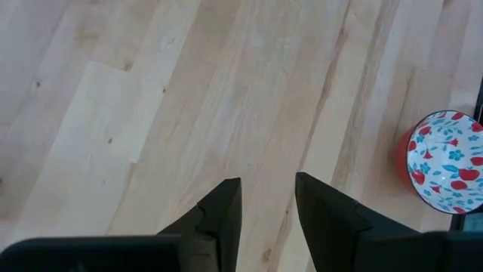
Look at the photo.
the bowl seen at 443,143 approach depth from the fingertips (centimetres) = 20.4
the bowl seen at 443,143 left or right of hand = right
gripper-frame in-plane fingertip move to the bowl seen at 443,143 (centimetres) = right: 25.5 / down: 6.0
